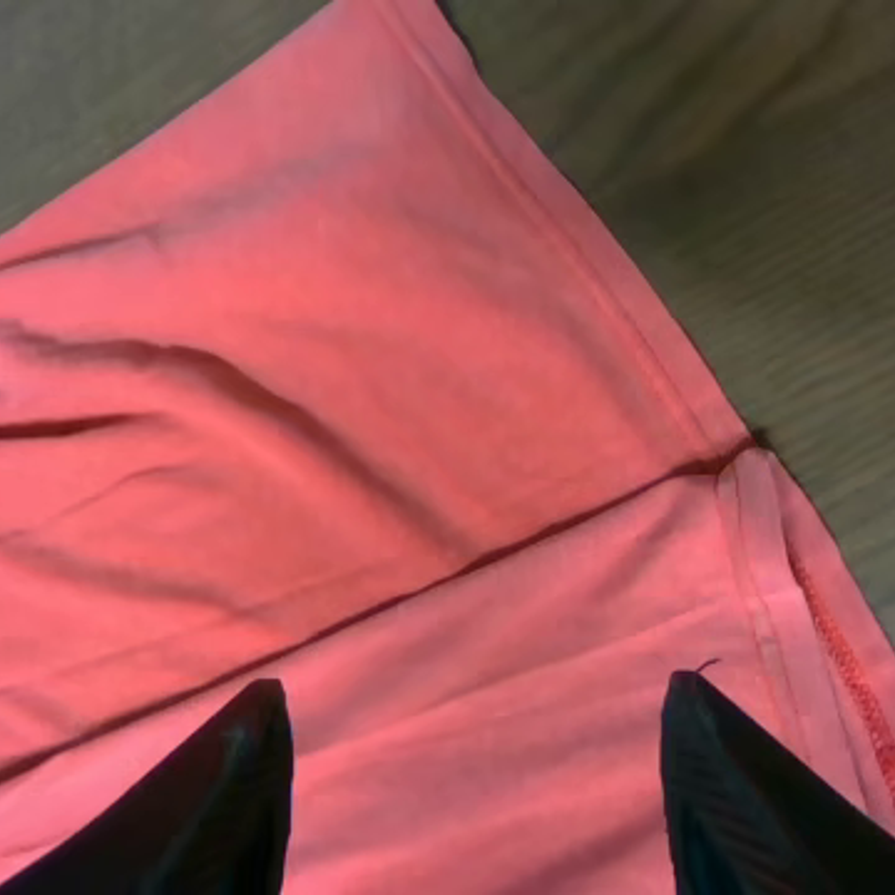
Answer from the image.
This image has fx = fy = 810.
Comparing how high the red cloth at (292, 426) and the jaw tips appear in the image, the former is higher.
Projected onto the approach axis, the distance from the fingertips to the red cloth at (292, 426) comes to 0.203 m.
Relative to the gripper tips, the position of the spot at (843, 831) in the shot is lower.
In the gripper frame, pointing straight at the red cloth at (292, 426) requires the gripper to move down.
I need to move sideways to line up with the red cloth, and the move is 0.067 m to the left.
